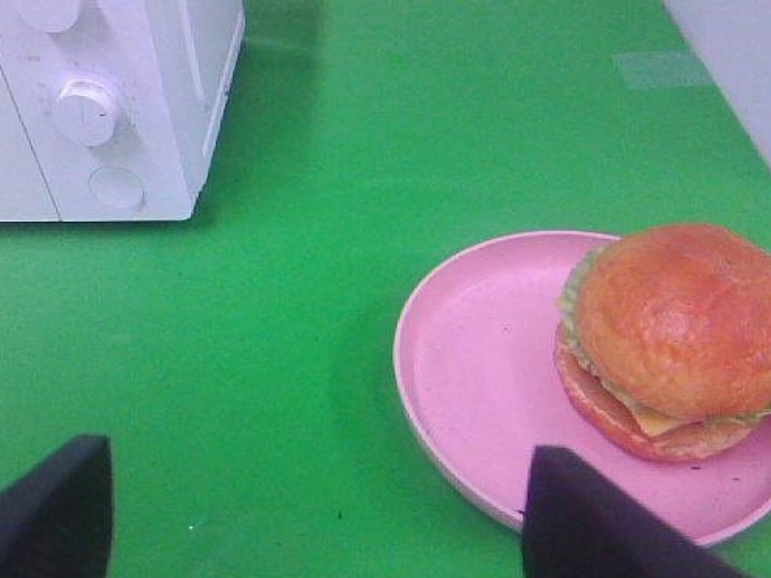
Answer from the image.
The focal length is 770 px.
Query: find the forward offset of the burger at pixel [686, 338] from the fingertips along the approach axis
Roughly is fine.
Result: About 20 cm along the axis.
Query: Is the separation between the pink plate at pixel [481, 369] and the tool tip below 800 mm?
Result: yes
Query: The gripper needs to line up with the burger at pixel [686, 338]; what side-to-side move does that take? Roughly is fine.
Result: Around 16 cm to the right.
